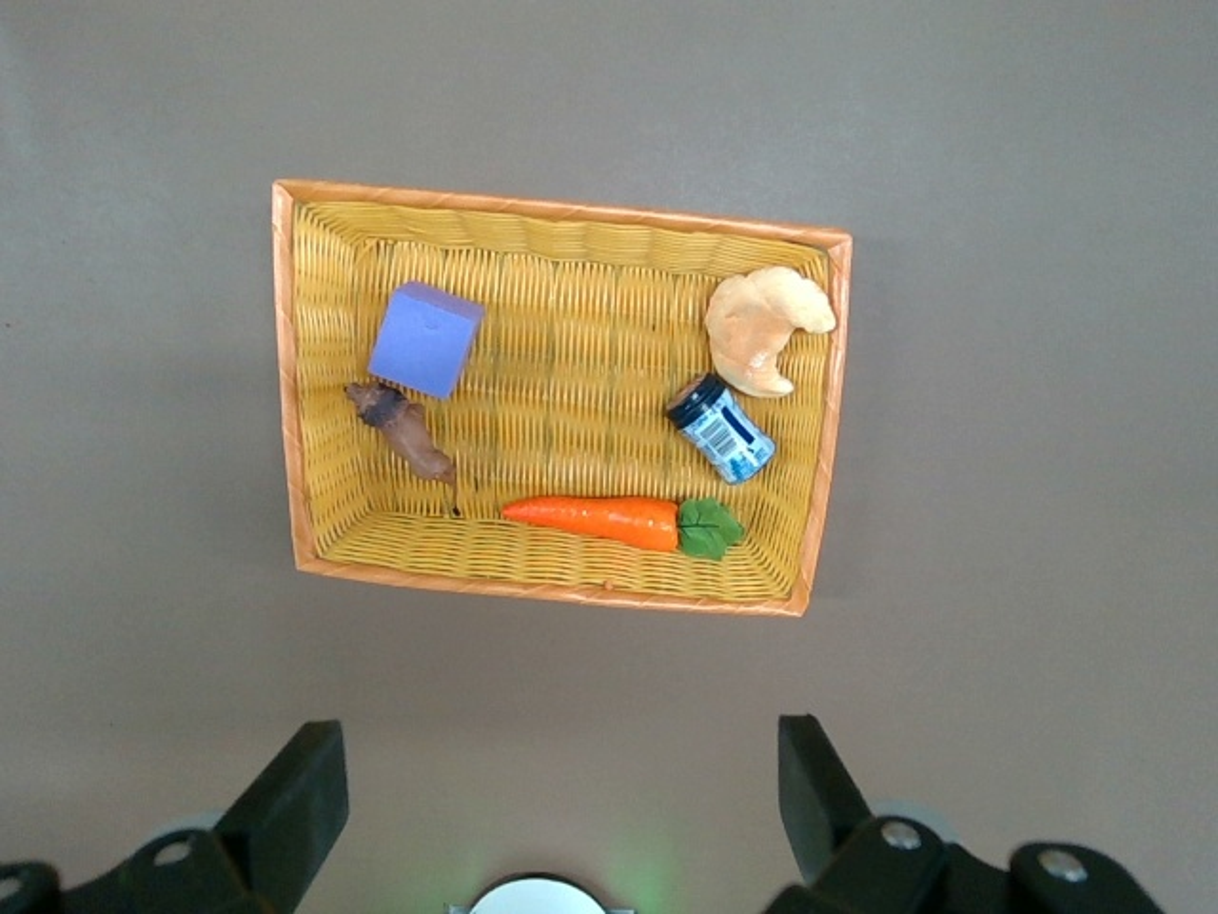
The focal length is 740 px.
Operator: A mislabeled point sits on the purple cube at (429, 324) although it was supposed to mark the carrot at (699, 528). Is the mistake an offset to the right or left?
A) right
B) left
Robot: B
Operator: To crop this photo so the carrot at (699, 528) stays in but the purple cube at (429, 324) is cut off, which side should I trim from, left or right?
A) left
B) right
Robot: A
